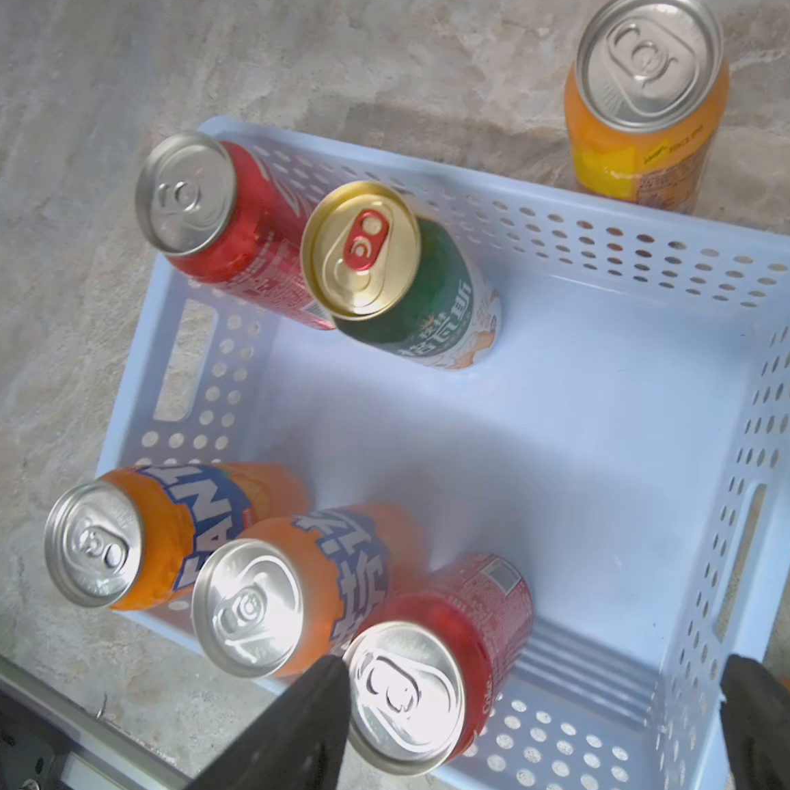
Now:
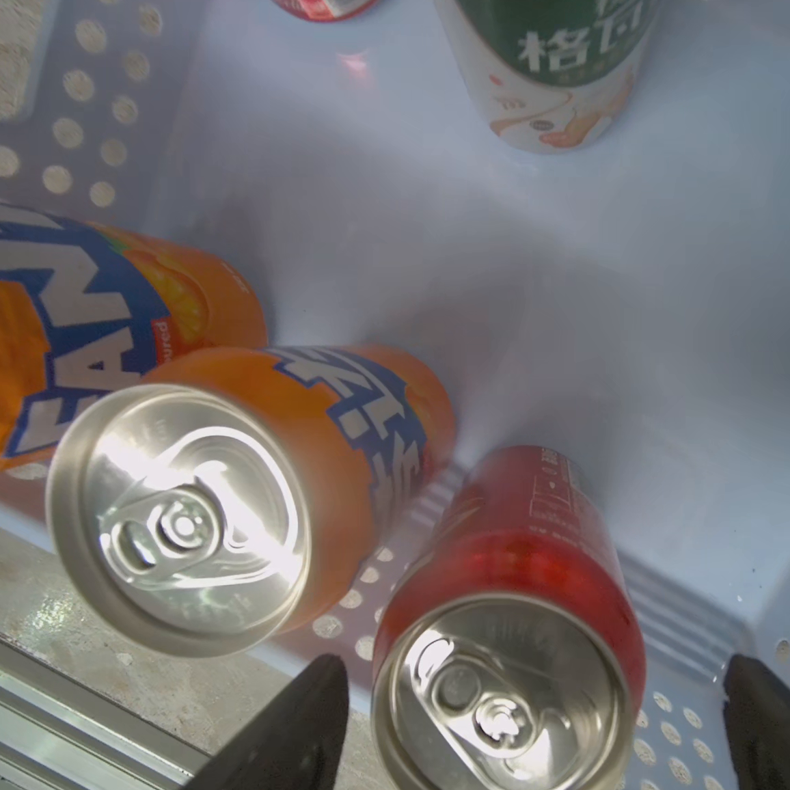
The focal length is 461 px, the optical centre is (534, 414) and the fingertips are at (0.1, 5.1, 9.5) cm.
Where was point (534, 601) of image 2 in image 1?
[411, 623]
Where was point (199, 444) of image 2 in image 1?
[256, 565]
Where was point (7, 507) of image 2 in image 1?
[168, 624]
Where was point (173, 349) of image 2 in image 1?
[251, 522]
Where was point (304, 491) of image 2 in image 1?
[301, 583]
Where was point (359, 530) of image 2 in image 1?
[331, 602]
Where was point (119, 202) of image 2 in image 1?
[229, 445]
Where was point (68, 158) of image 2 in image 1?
[206, 429]
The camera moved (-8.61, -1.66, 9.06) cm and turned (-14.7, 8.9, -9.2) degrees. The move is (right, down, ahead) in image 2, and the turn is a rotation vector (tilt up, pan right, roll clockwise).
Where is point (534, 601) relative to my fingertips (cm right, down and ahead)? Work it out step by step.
Same point in image 1: (411, 623)
Lens distortion: small
With the camera's turn undone = (411, 623) rotated by (14.7, -8.9, 9.2) degrees = (320, 474)
Shift in x = 320 − 534 = -214 px
Pixels from centre = 320 − 534 = -214 px
Depth = (focal length × move right − pixels from centre × move ahead) / shift = (461 × (-8.61) − (-214) × 9.06) / (-214) = (-3969.21 − (-1938.84)) / (-214) = -2030.37 / (-214) = 9.5 cm
Right of the camera ≈ 0.0 cm
Down from the camera ≈ 3.6 cm
Offset = (right, down, depth) − fingertips = (0.0, 3.6, 9.5) − (0.1, 5.1, 9.5) = (-0.1, -1.5, 0.0) cm
Is that point where the fingertips would close? maybe
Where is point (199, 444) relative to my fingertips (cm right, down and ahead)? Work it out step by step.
Same point in image 1: (256, 565)
Lens distortion: small
With the camera's turn undone = (256, 565) rotated by (14.7, -8.9, 9.2) degrees = (148, 397)
Shift in x = 148 − 199 = -51 px
Pixels from centre = 148 − 534 = -386 px
Depth = (focal length × move right − pixels from centre × move ahead) / shift = (461 × (-8.61) − (-386) × 9.06) / (-51) = (-3969.21 − (-3497.16)) / (-51) = -472.05 / (-51) = 9.3 cm
Right of the camera = (x − centre x) × depth / focal length = (199 − 534) × 9.3 / 461 = -6.8 cm
Down from the camera = (y − centre y) × depth / focal length = (444 − 414) × 9.3 / 461 = 0.6 cm
Offset = (right, down, depth) − fingertips = (-6.8, 0.6, 9.3) − (0.1, 5.1, 9.5) = (-6.9, -4.5, -0.2) cm
Is that point where the fingertips would close? no
